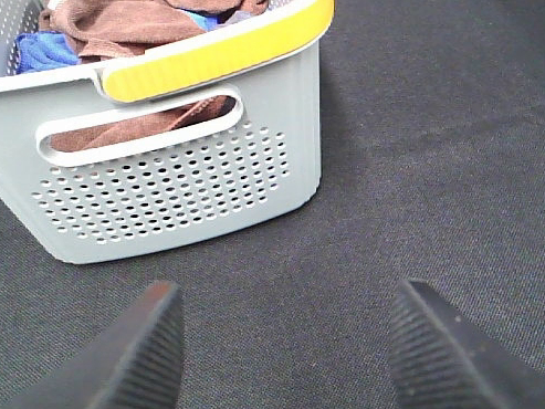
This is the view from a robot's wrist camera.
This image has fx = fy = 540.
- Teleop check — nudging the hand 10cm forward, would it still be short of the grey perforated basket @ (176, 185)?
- yes
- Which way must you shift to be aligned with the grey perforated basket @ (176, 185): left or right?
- My answer: left.
